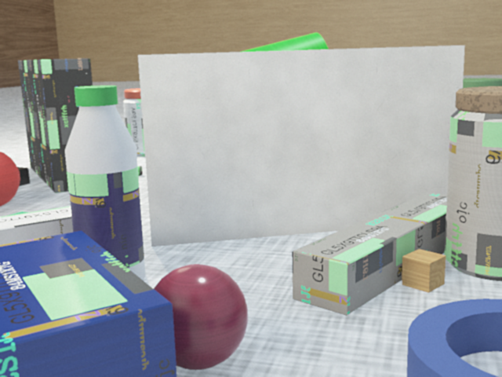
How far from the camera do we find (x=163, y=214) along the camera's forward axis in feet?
1.76

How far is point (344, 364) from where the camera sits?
0.33m

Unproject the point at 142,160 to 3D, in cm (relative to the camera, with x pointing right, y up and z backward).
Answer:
(-18.1, 4.6, -99.1)

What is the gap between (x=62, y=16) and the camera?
14.078 ft

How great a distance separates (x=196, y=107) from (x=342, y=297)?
0.22m

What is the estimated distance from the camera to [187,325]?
0.30 m

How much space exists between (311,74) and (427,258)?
0.20m

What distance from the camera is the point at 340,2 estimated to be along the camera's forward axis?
12.183 ft

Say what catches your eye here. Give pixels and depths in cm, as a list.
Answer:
- ball (204, 314): 30.1 cm

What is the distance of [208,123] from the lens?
0.53m

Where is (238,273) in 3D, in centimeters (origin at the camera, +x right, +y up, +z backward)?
(-1.0, -6.7, -46.8)

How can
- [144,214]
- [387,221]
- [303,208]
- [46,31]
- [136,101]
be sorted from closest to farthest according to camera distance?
[387,221] < [303,208] < [144,214] < [136,101] < [46,31]

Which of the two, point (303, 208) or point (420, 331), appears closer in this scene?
point (420, 331)

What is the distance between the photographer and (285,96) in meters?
0.53

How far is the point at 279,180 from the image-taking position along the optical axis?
549mm

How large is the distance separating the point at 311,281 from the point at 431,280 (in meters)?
0.09

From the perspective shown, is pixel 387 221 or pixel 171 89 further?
pixel 171 89

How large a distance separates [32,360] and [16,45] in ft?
13.41
